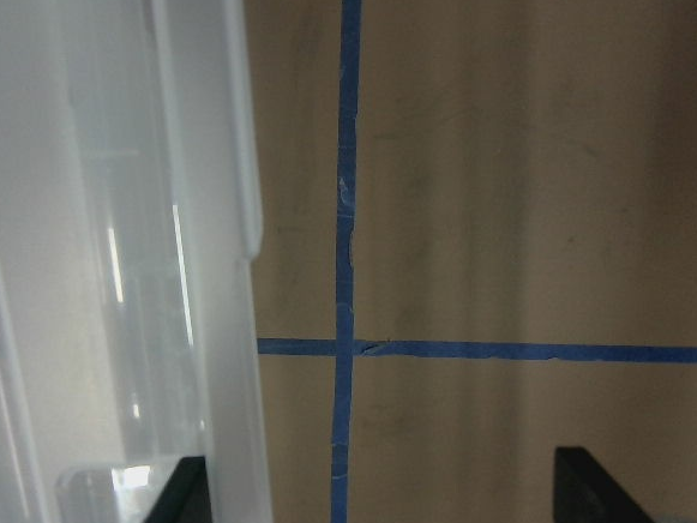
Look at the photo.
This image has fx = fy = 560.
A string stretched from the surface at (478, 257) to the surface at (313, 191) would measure 9.8 cm.
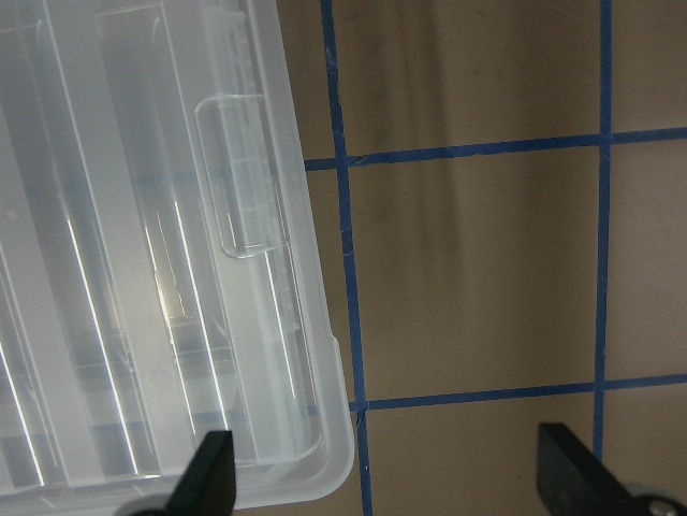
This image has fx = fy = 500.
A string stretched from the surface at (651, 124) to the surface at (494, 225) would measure 16.2 cm.
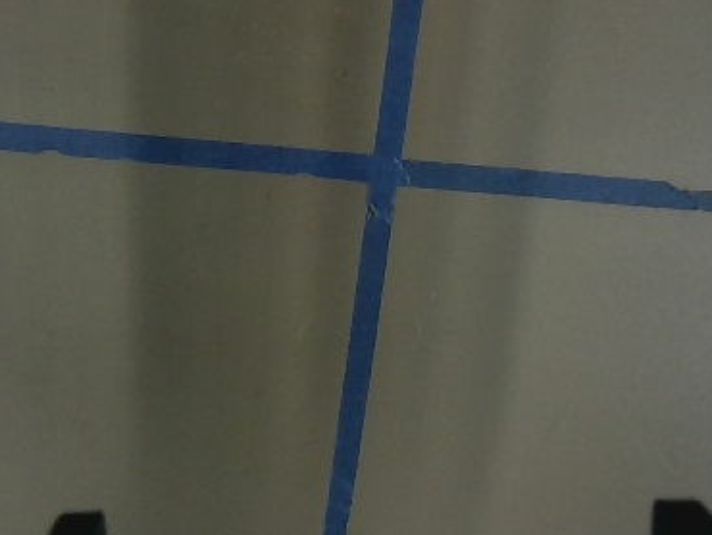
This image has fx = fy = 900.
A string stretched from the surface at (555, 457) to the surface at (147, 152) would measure 19.8 cm.
